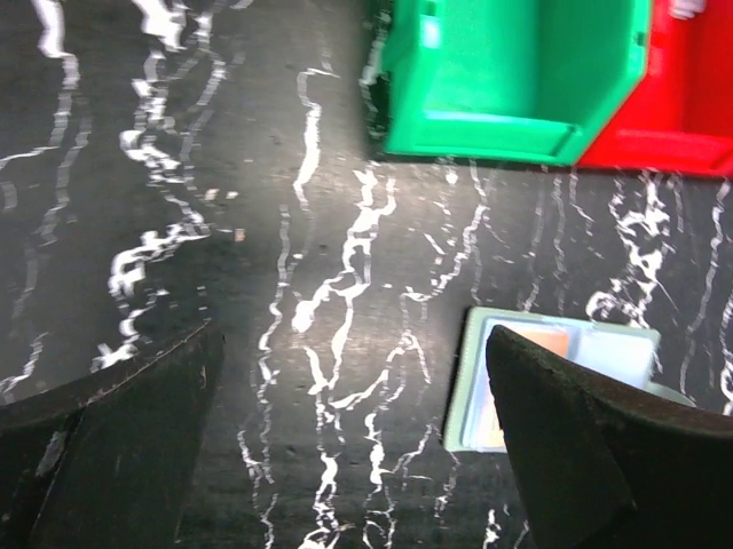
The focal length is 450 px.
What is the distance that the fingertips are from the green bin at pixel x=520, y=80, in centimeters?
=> around 23.1 cm
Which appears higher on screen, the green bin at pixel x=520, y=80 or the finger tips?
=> the green bin at pixel x=520, y=80
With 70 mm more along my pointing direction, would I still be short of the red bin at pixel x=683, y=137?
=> yes
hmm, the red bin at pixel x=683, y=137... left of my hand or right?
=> right
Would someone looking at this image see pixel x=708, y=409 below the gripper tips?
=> yes
